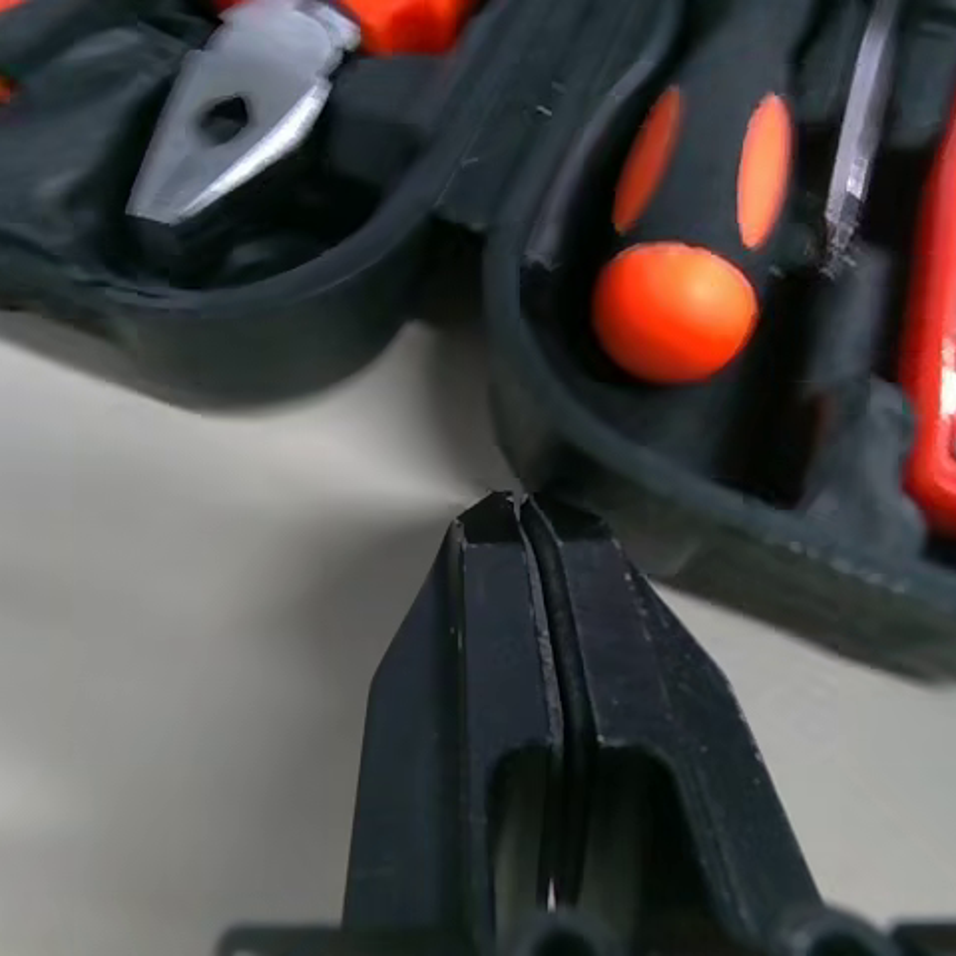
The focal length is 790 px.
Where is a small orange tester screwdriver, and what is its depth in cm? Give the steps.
Position in the image: (702, 194)
Edges: (623, 168), (785, 202)
Size in the image = sqrt((785 - 623)^2 + (202 - 168)^2) = 166 px
Actual size ≈ 2.3 cm
Distance = focal length * actual size / size in the image = 790 * 2.3 / 166 = 10.9 cm
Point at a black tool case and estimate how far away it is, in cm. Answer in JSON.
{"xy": [10, 194], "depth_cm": 10.2}
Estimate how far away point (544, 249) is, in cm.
10.3
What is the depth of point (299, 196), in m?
0.114
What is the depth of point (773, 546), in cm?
8.3
